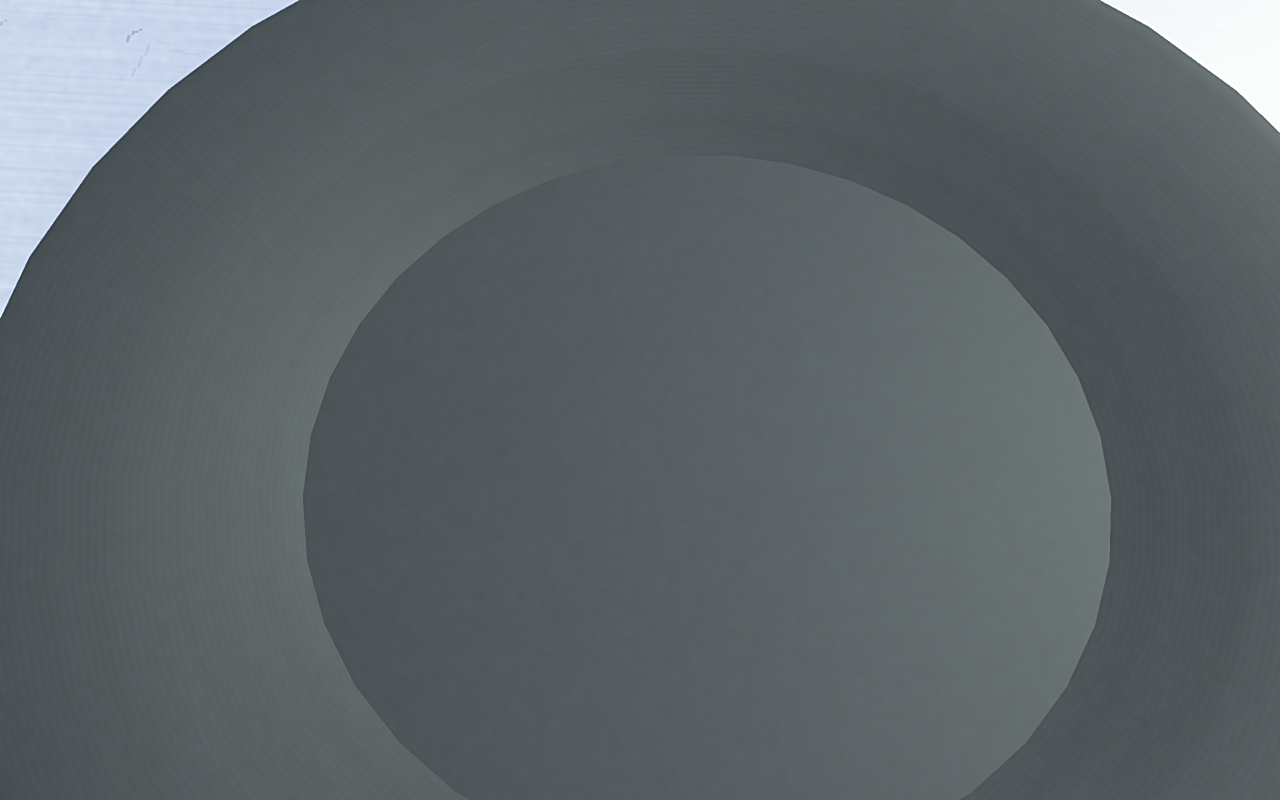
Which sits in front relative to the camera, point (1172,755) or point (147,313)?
point (1172,755)
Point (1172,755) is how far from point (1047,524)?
3.7 cm
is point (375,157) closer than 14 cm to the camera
no
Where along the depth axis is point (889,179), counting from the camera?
24.3 cm
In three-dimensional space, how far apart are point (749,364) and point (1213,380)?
6.6 cm
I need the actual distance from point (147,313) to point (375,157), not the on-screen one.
4.4 cm
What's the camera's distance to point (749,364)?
22.6 cm
